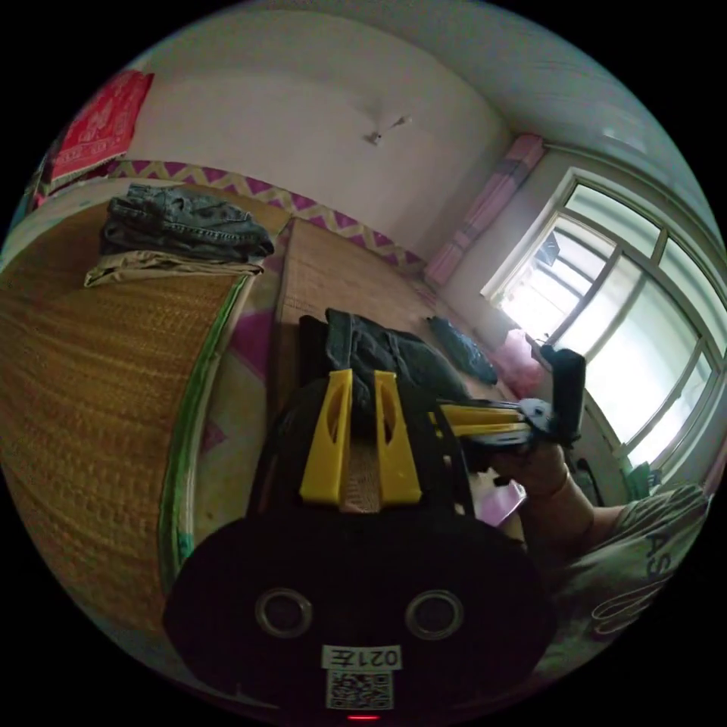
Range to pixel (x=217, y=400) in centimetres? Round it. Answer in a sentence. I'd say 23 cm.
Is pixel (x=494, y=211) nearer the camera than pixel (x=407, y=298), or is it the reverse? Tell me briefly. Pixel (x=407, y=298), I think.
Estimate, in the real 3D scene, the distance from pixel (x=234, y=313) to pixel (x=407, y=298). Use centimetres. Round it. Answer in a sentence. They're about 92 cm apart.
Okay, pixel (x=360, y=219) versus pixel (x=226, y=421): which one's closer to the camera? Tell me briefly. Looks like pixel (x=226, y=421).
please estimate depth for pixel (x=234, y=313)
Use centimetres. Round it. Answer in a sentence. Pixel (x=234, y=313) sits about 32 cm away.
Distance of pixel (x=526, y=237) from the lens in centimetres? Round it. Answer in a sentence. It's about 123 cm away.
